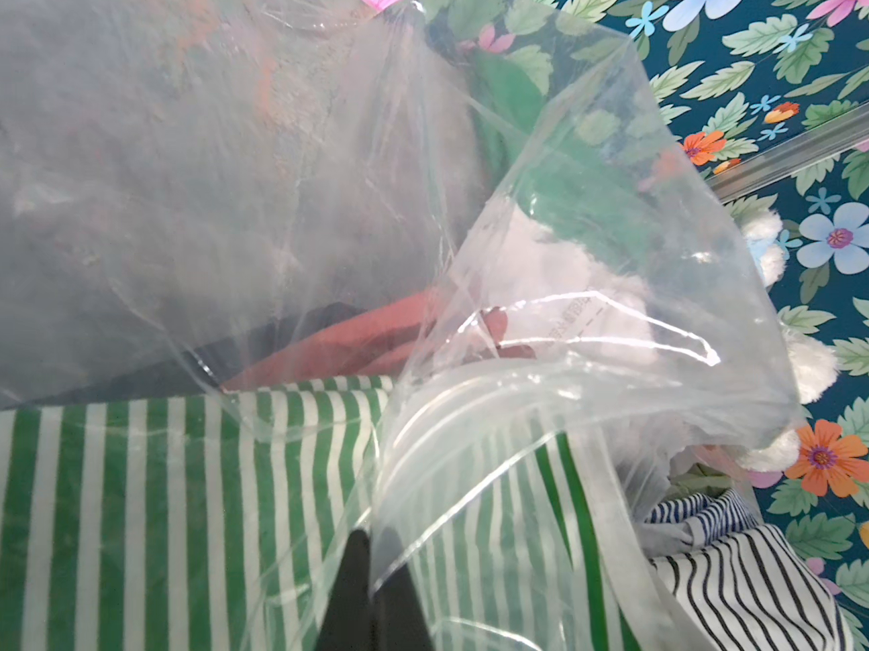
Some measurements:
How far left or right of the fingertips is the garment at 743,584? Report lengths in meters. With respect to the gripper tips, the lateral displacement of the garment at 743,584 is 0.261 m right.
In the tool frame, what's the up-or-down component of the offset to the garment at 743,584 from the tool axis? Report lengths in meters. In the end effector frame, the vertical misalignment between the approach axis and the garment at 743,584 is 0.233 m down.
How far is the garment at 743,584 from me, looking through this camera? Report lengths in meters. From the lens, the garment at 743,584 is about 0.323 m away.
